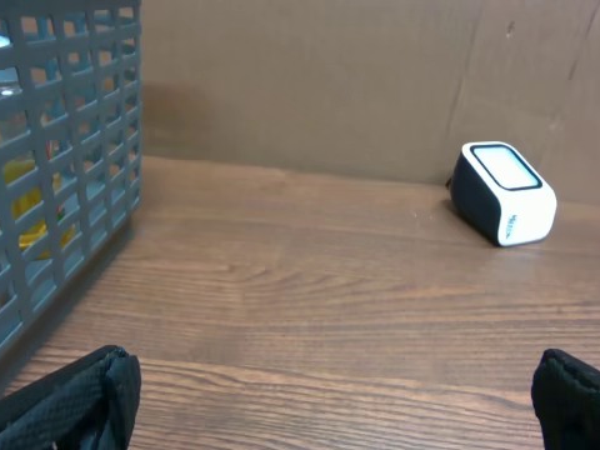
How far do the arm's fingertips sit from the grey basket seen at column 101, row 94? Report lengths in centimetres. 29.5 centimetres
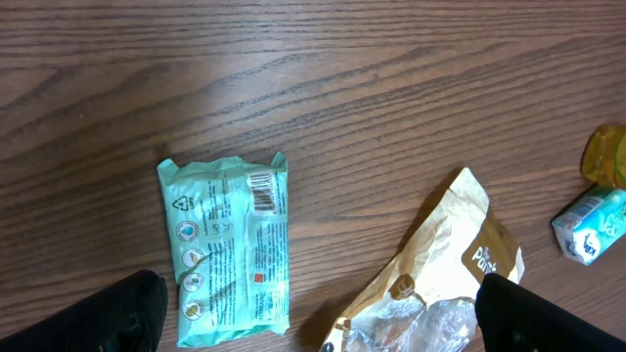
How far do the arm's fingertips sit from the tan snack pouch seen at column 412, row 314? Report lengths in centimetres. 19.9 centimetres
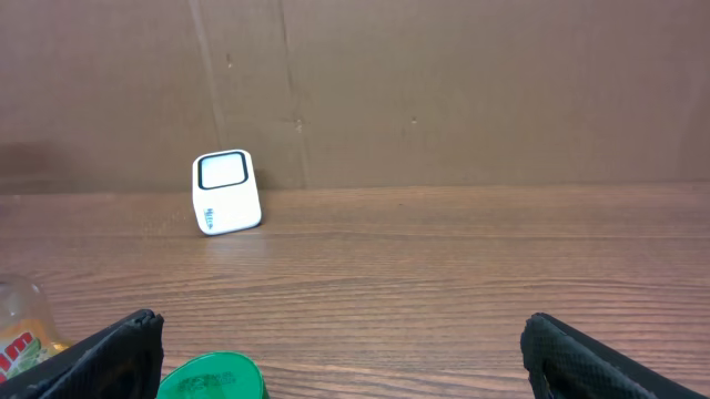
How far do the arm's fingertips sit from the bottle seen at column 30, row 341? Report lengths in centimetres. 24.9 centimetres
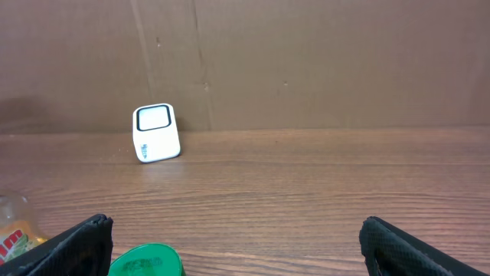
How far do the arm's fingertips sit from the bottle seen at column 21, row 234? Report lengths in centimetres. 24.9 centimetres
